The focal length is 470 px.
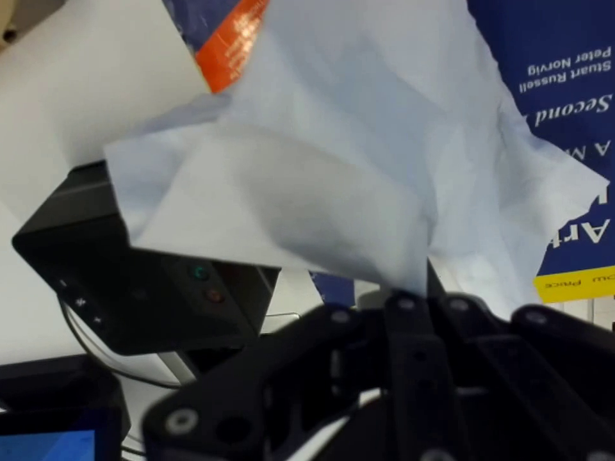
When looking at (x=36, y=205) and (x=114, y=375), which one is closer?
(x=36, y=205)

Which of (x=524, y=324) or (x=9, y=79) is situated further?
(x=9, y=79)

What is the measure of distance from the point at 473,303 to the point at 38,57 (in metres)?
0.281

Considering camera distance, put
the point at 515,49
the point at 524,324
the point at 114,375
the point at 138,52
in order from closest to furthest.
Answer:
the point at 524,324 → the point at 515,49 → the point at 138,52 → the point at 114,375

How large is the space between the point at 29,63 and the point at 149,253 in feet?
0.448

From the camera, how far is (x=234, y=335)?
0.997 ft

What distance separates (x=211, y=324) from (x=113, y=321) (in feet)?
0.223

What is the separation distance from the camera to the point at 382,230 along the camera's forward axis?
5.42 inches

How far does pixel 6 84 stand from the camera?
29.5cm

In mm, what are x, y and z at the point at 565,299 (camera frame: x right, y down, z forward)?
(166, 45, 299)

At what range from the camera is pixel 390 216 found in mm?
137

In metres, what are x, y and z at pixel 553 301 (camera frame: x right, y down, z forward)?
(0.160, 0.046, 0.301)

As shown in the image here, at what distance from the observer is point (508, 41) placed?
20.5 cm

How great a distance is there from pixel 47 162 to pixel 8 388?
318mm

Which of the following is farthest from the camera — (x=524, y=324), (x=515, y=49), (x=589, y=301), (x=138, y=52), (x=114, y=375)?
(x=114, y=375)

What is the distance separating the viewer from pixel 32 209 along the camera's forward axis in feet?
1.191

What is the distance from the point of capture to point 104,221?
10.20 inches

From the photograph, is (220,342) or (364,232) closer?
(364,232)

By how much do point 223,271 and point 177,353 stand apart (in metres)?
0.217

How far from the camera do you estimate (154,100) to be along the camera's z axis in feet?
0.939

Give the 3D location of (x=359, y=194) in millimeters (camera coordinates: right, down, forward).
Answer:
(15, -10, 134)

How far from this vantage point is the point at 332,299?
0.297 metres
